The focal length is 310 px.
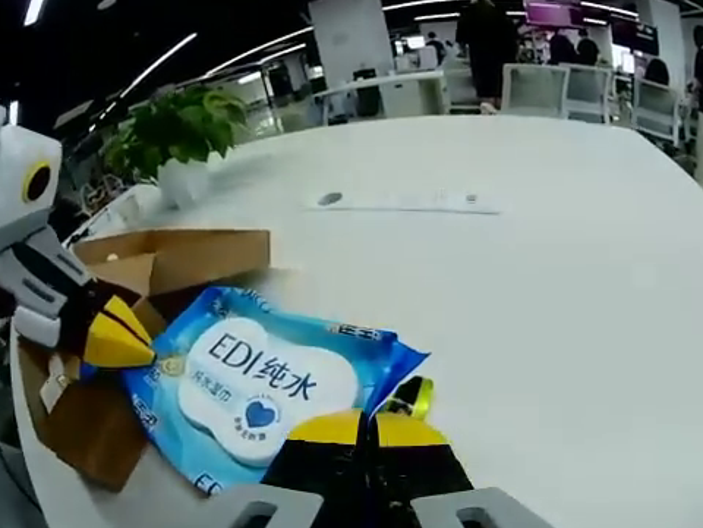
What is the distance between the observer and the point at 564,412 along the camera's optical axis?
14.4cm

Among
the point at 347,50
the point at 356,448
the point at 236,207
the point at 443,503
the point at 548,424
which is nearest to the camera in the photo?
the point at 443,503

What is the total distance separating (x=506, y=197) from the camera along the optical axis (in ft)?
1.21

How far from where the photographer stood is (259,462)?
0.367 feet

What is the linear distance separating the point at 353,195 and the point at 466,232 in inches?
7.97

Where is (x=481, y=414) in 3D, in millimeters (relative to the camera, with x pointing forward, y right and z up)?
(165, 80, -94)

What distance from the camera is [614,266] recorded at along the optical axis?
0.22 m

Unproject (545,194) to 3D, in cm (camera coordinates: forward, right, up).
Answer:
(35.4, 26.1, 9.5)

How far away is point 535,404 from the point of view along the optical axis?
0.514ft

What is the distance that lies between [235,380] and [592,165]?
59.3cm

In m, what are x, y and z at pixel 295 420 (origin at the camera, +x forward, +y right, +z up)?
(0.125, -0.026, -0.070)

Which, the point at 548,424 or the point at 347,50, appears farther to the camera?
the point at 347,50

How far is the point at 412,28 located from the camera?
4.79 m

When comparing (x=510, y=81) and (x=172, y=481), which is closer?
(x=172, y=481)

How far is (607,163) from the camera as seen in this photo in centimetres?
39.6

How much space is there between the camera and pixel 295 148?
2.807 feet

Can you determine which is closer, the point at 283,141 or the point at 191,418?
the point at 191,418

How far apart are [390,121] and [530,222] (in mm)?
716

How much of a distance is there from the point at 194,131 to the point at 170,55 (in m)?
5.68

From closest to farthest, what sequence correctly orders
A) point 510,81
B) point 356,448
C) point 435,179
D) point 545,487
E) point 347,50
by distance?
point 356,448 → point 545,487 → point 435,179 → point 510,81 → point 347,50

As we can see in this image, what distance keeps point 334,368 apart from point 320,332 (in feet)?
0.08

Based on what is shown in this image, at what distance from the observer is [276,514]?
47mm

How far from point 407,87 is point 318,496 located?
3175 mm
